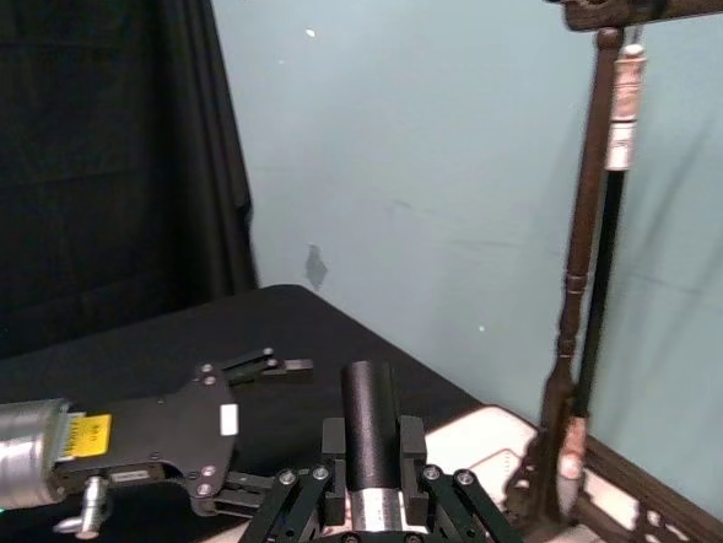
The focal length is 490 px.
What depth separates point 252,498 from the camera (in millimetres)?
254

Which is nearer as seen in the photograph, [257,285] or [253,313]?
[253,313]

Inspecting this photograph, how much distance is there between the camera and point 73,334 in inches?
33.15

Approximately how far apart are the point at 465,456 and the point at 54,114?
0.78 m

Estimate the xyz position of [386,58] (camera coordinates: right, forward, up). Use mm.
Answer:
(25, 496, 217)

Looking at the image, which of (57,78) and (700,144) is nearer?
(700,144)

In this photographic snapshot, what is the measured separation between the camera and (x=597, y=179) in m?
0.24

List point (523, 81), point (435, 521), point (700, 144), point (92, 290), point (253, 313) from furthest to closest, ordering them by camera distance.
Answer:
point (92, 290) → point (253, 313) → point (523, 81) → point (700, 144) → point (435, 521)

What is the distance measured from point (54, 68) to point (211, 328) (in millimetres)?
482

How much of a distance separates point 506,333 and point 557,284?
3.03 inches

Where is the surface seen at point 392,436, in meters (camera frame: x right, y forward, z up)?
(0.010, 0.156, -0.054)

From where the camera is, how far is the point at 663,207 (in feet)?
1.03

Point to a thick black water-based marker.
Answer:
[371,397]

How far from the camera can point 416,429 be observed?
0.512ft

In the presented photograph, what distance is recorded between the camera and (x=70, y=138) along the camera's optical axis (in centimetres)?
77.0

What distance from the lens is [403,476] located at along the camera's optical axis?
147mm

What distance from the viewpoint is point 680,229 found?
0.31 meters

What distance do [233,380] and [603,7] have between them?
0.28m
